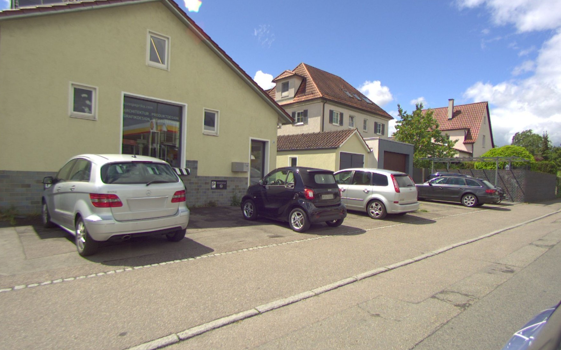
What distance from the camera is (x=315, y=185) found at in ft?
25.3

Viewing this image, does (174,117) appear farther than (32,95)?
Yes

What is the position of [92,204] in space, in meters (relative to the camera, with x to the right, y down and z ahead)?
(-2.86, 0.43, 4.72)

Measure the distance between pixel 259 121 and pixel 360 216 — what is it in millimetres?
5404

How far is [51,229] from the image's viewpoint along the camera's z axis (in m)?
6.54

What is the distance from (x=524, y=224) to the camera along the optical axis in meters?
11.2

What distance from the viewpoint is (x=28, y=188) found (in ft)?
25.2

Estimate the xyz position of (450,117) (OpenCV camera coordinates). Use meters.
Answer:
(21.85, -7.08, 41.70)

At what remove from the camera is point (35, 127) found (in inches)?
305

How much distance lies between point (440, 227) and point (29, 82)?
11.6 metres

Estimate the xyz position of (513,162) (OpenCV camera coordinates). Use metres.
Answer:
(17.66, -0.90, 24.73)

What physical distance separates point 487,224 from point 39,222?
41.7 ft

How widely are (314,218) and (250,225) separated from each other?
1686mm

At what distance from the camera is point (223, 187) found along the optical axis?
1164cm

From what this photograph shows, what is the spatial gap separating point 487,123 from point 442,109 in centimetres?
549

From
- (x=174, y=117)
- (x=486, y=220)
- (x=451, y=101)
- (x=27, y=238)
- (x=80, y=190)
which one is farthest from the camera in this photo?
(x=451, y=101)

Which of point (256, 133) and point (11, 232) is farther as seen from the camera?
point (256, 133)

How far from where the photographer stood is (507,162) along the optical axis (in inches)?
948

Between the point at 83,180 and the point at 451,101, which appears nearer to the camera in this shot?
the point at 83,180

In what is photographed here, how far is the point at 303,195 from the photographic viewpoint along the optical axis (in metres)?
7.63

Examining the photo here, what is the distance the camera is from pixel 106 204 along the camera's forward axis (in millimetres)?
4724

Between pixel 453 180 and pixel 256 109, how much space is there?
10870mm

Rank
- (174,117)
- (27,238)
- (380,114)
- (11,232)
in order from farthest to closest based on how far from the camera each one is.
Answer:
(380,114)
(174,117)
(11,232)
(27,238)
